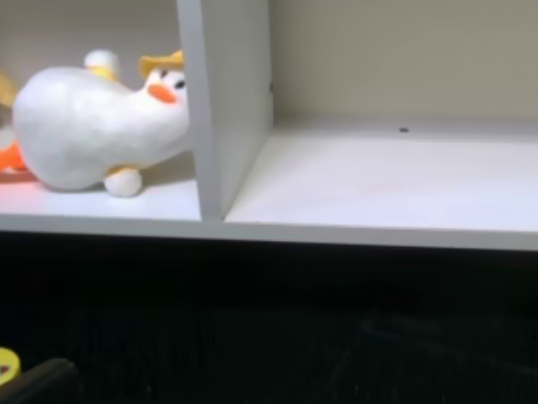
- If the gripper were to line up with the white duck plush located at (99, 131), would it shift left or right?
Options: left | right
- left
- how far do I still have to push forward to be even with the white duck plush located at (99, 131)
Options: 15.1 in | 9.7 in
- 9.7 in
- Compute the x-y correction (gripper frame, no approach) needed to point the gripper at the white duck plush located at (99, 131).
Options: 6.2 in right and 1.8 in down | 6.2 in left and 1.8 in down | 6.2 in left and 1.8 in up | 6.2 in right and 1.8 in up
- 6.2 in left and 1.8 in down
